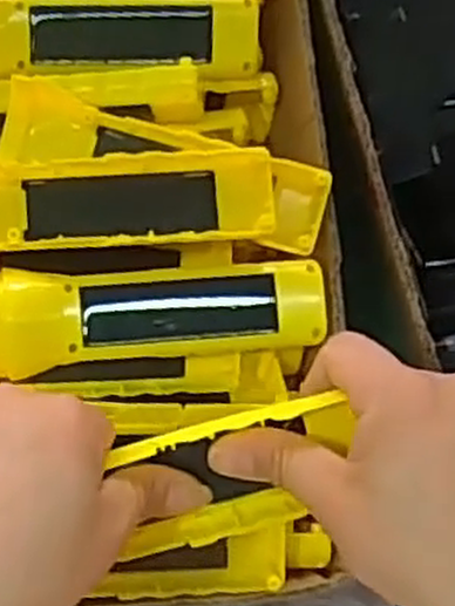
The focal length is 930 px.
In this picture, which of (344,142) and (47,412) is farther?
(344,142)

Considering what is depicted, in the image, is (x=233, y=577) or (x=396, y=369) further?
(x=233, y=577)

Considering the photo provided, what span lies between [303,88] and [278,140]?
4.1 cm

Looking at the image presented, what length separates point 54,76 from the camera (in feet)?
1.524

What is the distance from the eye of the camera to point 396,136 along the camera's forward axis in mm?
494

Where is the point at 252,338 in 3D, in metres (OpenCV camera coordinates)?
(0.011, 0.017, 0.442)

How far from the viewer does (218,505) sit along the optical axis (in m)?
0.349

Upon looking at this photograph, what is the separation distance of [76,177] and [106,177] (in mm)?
14

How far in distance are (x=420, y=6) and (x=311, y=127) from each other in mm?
86

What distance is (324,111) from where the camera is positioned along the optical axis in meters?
0.484

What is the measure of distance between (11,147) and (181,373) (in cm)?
14.4

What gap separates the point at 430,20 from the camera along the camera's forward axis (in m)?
0.501

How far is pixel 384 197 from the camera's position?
46.9cm

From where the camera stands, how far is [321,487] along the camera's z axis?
0.323 metres

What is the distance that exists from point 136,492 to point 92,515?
3.1 centimetres

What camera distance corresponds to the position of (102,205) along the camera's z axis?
1.489ft

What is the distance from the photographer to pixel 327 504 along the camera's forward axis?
0.320m

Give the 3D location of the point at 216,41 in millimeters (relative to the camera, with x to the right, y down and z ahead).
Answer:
(-6, -135, 490)

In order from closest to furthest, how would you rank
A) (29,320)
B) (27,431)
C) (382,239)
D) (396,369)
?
(27,431)
(396,369)
(29,320)
(382,239)

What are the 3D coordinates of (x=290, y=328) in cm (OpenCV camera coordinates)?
(2.9, 1.2, 44.7)

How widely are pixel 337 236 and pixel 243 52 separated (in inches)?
4.36

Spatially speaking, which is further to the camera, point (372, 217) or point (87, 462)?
point (372, 217)

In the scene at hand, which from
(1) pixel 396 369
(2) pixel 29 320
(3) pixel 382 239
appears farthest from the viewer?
(3) pixel 382 239
